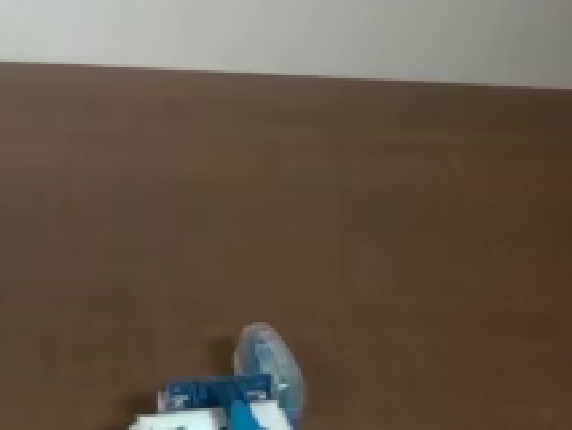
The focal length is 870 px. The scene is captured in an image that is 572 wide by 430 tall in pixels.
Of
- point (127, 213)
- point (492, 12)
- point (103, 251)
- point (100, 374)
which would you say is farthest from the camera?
point (492, 12)

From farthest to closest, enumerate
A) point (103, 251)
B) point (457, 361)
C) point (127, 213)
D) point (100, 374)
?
point (127, 213) → point (103, 251) → point (457, 361) → point (100, 374)

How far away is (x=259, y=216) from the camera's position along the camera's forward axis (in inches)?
18.61

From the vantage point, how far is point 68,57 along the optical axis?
604 mm

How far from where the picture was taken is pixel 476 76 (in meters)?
0.659

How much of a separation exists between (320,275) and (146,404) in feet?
0.407

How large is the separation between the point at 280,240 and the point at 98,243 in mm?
93

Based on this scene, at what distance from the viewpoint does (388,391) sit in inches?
14.74

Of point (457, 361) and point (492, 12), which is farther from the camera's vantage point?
point (492, 12)

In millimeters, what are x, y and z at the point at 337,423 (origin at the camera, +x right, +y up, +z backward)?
(17, -80, -353)

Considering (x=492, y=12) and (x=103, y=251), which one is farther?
(x=492, y=12)

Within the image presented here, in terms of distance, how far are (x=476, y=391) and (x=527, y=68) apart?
0.342 meters

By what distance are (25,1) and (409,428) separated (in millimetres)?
388

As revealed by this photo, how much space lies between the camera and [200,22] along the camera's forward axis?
606 mm

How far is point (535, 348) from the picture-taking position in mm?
413

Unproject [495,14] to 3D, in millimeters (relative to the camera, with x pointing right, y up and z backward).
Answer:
(139, 138, -634)

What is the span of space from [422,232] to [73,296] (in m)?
0.191

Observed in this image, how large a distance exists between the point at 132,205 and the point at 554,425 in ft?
0.724

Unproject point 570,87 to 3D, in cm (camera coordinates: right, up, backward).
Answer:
(19.7, 9.3, -67.5)

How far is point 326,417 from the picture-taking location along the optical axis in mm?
355

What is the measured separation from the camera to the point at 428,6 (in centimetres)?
62.4

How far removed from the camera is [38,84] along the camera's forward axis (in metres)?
0.574

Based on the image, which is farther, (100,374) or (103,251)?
(103,251)
